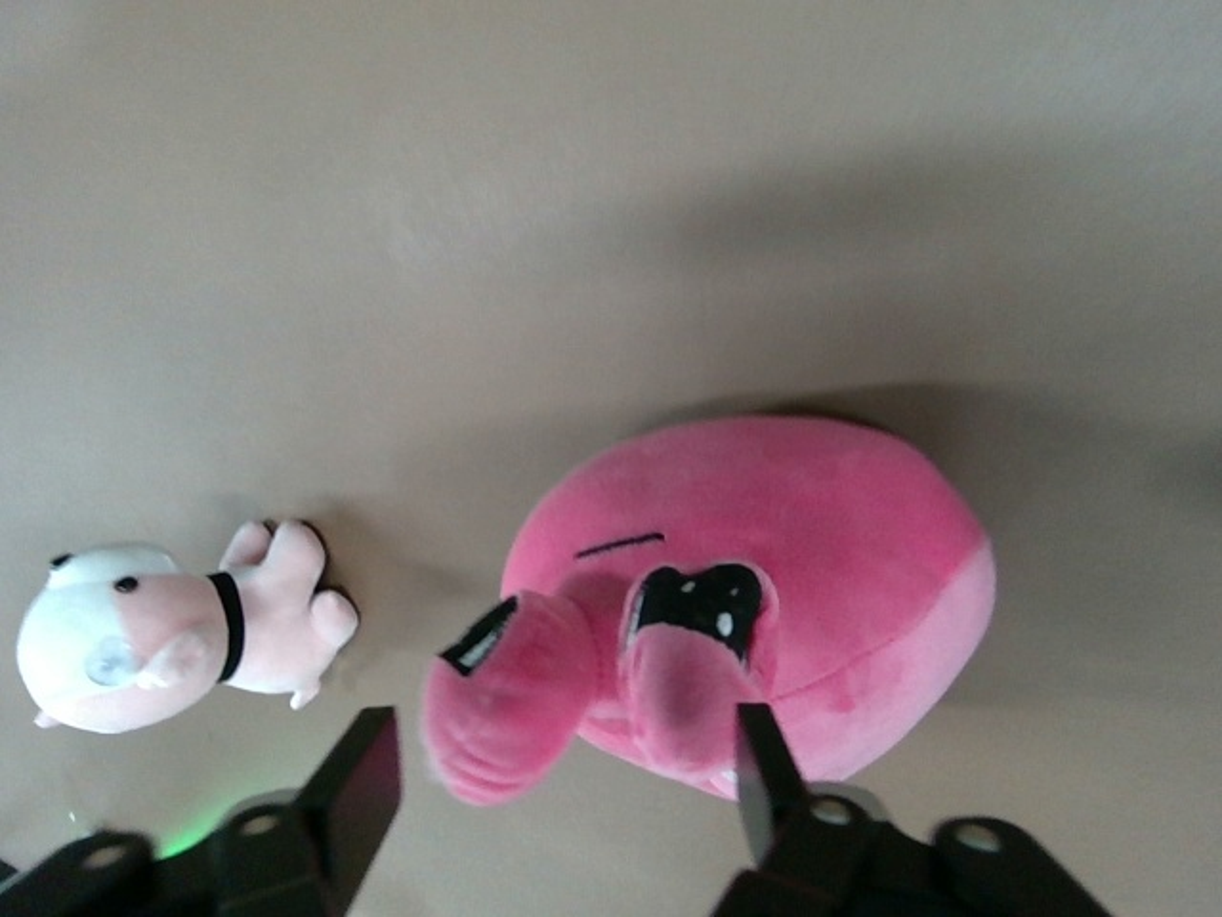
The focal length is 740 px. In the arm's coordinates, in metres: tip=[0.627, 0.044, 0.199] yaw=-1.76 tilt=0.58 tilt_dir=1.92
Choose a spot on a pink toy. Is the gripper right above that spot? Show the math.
Pink toy: pixel (787, 562)
Going straight down, the gripper lands at: (631, 653)
Offset right in the picture ~ 0.024 m
Offset up in the picture ~ 0.005 m
Picture right, in the arm's axes = (cos(yaw), sin(yaw)) = (cos(-1.76), sin(-1.76)) = (-0.188, -0.982)
Picture up, in the arm's axes = (-sin(yaw), cos(yaw)) = (0.982, -0.188)
Move = offset right * picture right + offset up * picture up = 0.024 * (-0.188, -0.982) + 0.005 * (0.982, -0.188) = (0.000, -0.025) m
Target = tip + move = (0.627, 0.044) + (0.000, -0.025) = (0.627, 0.019) m
Distance to move = sqrt(0.000**2 + (-0.025)**2) = 0.025 m
Lined up (within 0.02 m)? 0.025 >= 0.02, so no
